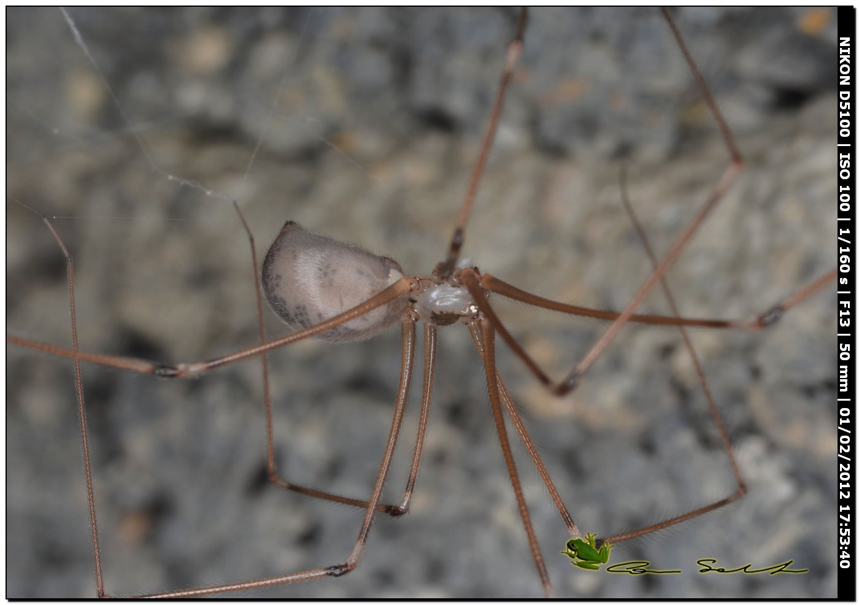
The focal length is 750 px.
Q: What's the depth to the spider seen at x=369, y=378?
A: The depth is 35 millimeters.
